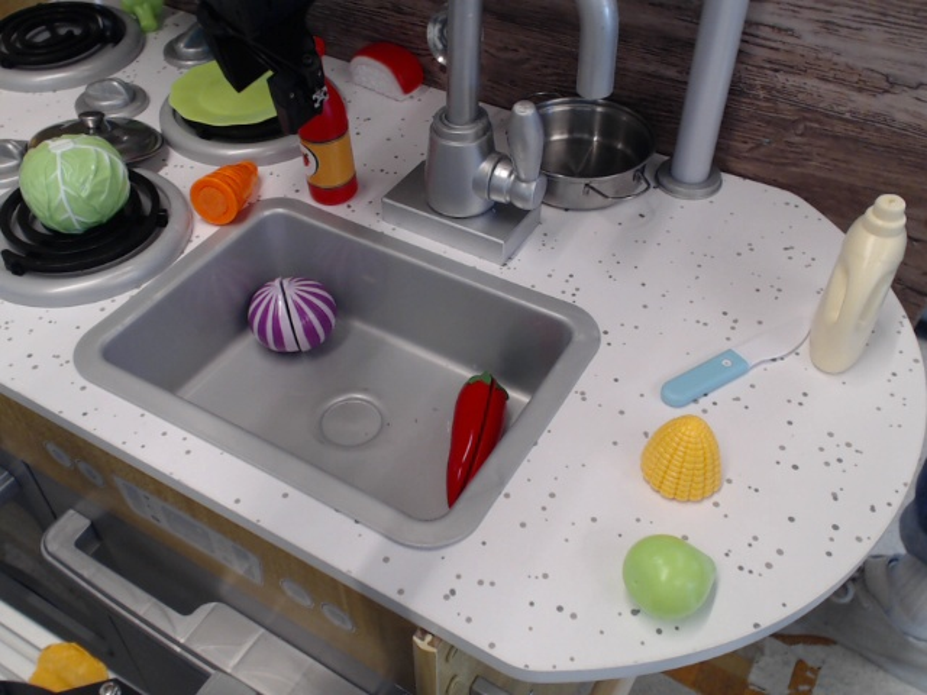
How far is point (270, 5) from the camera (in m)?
0.45
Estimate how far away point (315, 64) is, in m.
0.45
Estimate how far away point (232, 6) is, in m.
0.45
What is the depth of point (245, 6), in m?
0.44
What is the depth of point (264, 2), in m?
0.45
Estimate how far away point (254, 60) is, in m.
0.53
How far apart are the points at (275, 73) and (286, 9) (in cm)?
3.3
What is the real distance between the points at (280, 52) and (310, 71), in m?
0.02
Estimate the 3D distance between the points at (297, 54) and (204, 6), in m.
0.07
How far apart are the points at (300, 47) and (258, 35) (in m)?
0.02
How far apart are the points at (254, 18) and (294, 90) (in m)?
0.04
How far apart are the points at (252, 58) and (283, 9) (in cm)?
7.6
